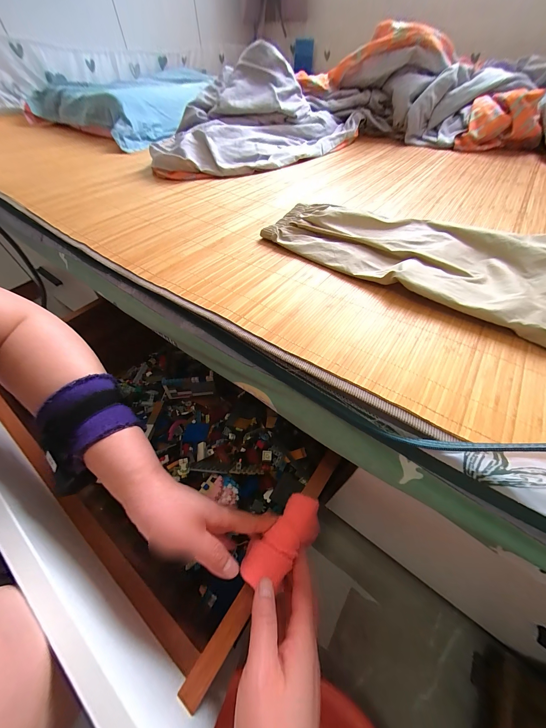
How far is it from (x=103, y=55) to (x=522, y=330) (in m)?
1.61

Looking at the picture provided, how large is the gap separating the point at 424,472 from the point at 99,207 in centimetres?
63.8

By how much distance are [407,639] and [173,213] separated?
34.42 inches

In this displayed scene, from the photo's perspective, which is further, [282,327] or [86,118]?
[86,118]

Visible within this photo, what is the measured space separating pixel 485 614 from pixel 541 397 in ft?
1.38

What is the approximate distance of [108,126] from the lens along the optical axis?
772 millimetres

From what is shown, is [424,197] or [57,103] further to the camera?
[57,103]

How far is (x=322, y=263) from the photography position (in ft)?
1.08

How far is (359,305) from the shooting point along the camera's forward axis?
28.2cm

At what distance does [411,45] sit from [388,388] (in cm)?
99.1

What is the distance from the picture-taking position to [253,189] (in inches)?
20.19

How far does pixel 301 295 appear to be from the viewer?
0.29 m

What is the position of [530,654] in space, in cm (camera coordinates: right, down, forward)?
(36.8, 41.6, 35.7)

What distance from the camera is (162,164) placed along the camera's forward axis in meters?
0.54

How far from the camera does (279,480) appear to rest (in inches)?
16.46

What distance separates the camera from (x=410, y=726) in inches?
14.76

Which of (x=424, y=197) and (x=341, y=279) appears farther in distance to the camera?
(x=424, y=197)

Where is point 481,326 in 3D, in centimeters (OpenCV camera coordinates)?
(21.3, -3.8, 25.5)

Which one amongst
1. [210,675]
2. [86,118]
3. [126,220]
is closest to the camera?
[210,675]

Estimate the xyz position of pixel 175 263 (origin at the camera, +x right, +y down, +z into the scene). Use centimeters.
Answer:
(-13.3, -13.7, 34.0)

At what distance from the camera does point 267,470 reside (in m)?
0.44

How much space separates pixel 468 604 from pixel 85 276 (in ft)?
2.70

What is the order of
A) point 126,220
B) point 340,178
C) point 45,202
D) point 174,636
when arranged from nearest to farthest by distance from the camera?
point 174,636 < point 126,220 < point 45,202 < point 340,178
